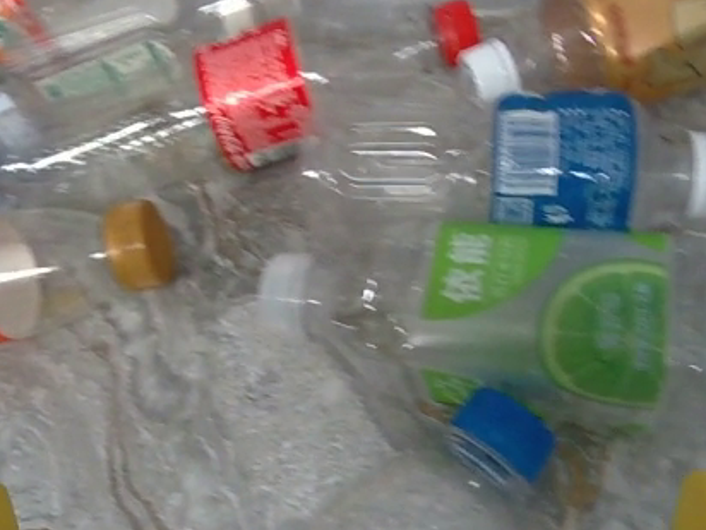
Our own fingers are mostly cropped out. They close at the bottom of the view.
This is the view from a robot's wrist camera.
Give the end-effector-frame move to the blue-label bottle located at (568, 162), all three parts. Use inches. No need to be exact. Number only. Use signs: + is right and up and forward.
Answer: [3, 0, 6]
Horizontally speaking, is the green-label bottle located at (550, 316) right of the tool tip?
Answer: Yes
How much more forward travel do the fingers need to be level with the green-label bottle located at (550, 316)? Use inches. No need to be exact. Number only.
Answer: 4
